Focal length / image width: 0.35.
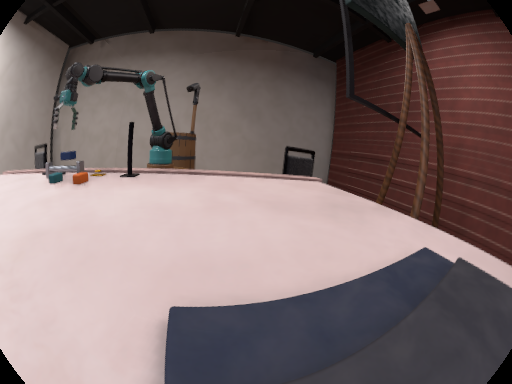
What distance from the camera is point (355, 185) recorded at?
9.190ft

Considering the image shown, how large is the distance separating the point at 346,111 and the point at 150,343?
375.1 centimetres

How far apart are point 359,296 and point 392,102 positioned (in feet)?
9.788

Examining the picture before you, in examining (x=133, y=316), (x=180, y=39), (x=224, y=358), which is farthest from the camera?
(x=180, y=39)

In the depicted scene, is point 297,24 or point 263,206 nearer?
point 263,206

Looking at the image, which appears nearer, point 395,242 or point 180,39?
point 395,242

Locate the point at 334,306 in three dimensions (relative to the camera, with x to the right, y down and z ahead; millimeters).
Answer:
(61, 89, 111)

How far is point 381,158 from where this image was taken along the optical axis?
2.241 m

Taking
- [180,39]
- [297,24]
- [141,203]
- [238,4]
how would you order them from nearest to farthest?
[141,203] < [238,4] < [297,24] < [180,39]

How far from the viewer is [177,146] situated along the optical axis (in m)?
1.365

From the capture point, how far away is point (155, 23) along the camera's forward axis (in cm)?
183.5

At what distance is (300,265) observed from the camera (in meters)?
0.197

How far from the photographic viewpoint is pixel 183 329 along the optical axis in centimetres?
8.3

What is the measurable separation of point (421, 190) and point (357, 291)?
0.672 m

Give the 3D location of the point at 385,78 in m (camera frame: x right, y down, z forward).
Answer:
(2.029, -1.778, 1.919)

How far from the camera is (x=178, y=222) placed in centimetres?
27.8

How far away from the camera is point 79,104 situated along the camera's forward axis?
2034 mm

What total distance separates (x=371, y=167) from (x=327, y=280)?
9.562 ft

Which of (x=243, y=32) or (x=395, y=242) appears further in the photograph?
(x=243, y=32)

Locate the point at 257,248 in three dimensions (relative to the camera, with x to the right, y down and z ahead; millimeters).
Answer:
(2, 74, 230)

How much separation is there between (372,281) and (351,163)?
10.629 ft

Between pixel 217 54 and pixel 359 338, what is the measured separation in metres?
3.725

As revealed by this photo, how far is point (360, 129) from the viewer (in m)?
2.630
